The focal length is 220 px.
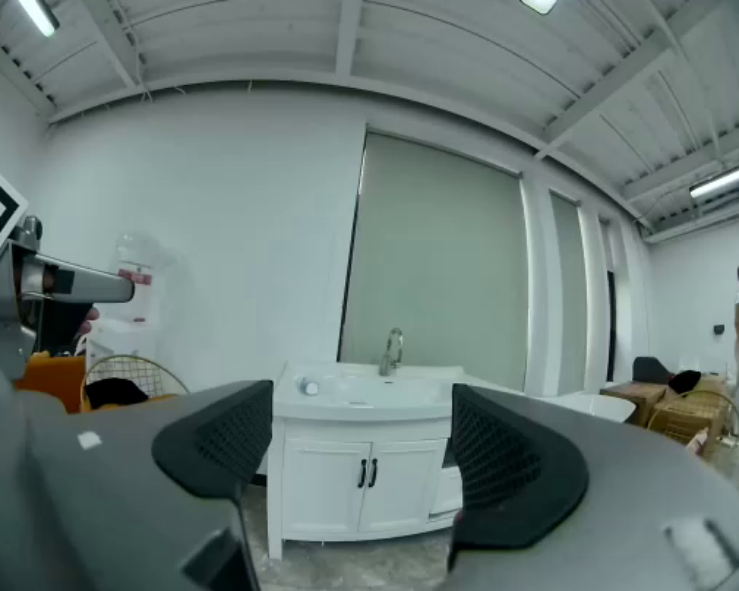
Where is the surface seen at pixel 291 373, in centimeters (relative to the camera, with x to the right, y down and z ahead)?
(-34.8, 35.8, 94.8)

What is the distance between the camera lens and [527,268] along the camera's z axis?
64.84 inches

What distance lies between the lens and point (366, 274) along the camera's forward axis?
4.428 feet

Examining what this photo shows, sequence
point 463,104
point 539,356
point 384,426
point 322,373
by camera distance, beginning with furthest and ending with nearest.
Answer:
point 539,356 → point 463,104 → point 322,373 → point 384,426

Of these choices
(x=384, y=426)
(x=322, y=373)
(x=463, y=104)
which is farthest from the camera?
(x=463, y=104)

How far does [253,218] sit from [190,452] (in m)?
1.314

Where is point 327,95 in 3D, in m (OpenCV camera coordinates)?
(-0.315, -1.495, 1.271)

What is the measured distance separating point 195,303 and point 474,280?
1.781 m

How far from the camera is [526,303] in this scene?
1608mm

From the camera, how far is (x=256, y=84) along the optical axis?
1.176 meters

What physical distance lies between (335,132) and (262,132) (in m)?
0.499

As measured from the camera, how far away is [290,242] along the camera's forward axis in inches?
44.82

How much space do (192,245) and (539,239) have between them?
250.1 centimetres

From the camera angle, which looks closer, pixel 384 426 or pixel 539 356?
pixel 384 426

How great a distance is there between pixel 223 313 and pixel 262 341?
0.261m

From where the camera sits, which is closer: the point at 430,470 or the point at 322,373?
the point at 430,470

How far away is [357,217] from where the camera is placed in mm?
1371

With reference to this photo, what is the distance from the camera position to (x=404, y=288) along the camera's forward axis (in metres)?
1.392

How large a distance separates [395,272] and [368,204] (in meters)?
0.498

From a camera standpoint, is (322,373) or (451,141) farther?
(451,141)

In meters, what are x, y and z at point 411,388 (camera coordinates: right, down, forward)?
(0.216, 0.475, 1.085)

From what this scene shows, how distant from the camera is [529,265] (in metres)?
1.646

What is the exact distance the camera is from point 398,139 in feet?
4.932
